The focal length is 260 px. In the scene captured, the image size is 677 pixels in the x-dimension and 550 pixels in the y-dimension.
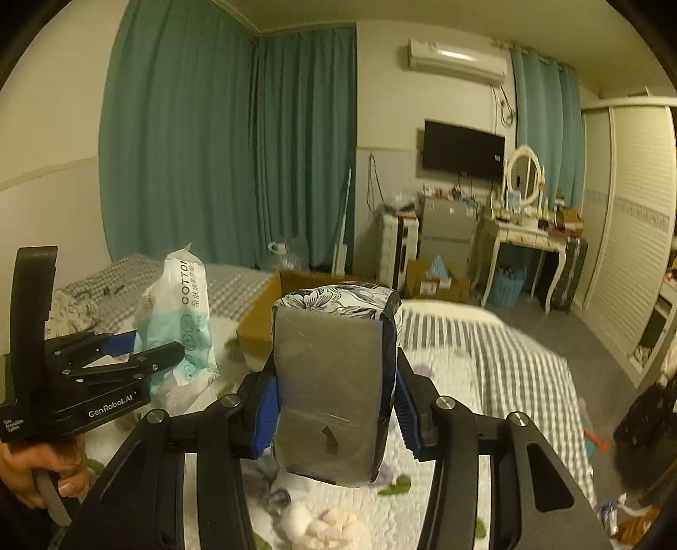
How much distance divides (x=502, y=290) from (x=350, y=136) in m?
1.777

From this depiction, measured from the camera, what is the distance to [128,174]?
2.872ft

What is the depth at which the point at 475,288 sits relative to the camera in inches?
82.89

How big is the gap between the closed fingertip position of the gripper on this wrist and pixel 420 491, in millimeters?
268

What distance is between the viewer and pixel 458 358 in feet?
1.426

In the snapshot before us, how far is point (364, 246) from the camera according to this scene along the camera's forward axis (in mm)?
2287

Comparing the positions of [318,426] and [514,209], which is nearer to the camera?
[318,426]

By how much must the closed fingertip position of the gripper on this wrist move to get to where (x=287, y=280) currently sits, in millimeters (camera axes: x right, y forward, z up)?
(-100, 375, 43)

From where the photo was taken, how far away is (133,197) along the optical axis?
0.946 metres

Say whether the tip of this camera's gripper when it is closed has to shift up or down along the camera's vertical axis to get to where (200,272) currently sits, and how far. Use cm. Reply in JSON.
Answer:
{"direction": "up", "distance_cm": 4.6}

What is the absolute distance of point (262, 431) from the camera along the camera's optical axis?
0.237ft

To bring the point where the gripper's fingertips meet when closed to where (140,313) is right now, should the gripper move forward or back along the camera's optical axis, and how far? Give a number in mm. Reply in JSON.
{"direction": "forward", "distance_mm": 34}

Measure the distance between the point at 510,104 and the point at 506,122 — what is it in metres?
0.214

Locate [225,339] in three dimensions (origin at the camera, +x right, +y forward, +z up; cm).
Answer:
(-22.5, 48.0, -11.0)

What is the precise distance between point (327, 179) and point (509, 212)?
5.198ft

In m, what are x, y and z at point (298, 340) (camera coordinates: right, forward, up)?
(-0.015, 0.096, -0.021)

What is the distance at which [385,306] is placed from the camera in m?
0.096

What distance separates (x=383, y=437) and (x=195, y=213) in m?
1.704

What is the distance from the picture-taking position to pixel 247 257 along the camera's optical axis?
2216 mm

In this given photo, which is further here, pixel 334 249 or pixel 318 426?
pixel 334 249

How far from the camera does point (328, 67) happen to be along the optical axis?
5.602 feet

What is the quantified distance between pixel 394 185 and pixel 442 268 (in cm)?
84.9

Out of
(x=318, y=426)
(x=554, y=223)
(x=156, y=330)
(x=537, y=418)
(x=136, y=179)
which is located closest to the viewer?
(x=318, y=426)

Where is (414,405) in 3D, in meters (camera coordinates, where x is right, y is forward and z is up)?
(0.025, 0.077, -0.040)

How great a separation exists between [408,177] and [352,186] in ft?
1.576

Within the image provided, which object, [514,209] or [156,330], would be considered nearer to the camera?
[156,330]

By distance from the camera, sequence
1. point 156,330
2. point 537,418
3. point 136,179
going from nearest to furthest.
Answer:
point 156,330 → point 537,418 → point 136,179
